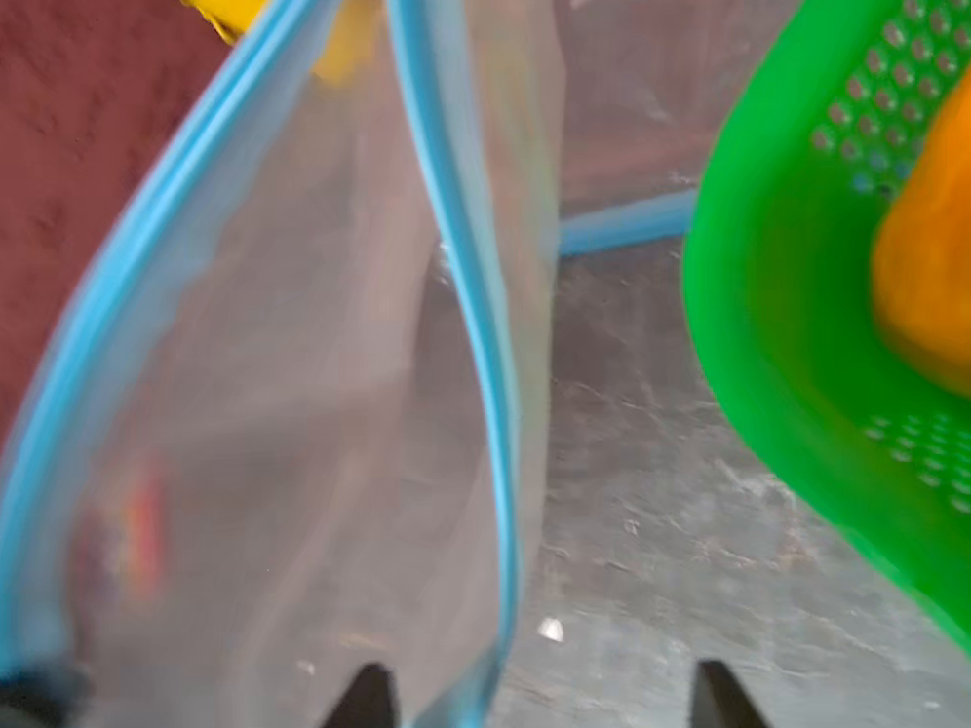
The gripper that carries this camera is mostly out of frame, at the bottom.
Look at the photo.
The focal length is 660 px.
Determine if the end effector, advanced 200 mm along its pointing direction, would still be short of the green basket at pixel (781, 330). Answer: no
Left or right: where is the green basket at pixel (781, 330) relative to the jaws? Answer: right
